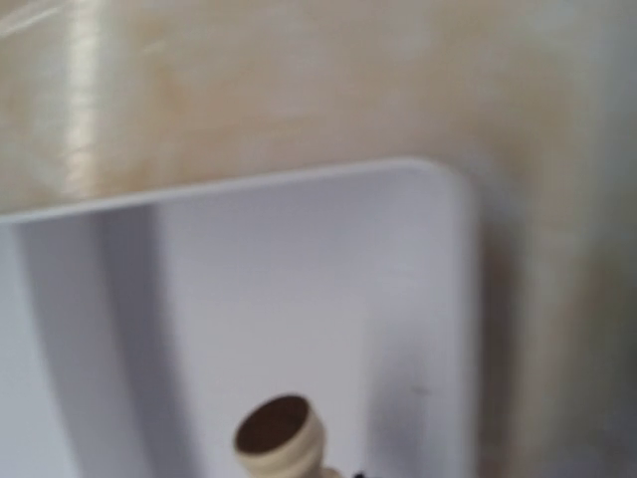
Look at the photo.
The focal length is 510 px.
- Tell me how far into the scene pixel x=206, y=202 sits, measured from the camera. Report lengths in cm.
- 11.8 centimeters.
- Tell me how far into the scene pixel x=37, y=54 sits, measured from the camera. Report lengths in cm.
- 11.3 centimeters.
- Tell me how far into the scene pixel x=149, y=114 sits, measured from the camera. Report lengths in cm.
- 11.5 centimeters.
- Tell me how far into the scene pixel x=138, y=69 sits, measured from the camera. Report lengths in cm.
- 11.3 centimeters.
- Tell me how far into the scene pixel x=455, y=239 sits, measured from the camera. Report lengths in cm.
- 11.8 centimeters.
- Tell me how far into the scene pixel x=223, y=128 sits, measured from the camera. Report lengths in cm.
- 11.5 centimeters.
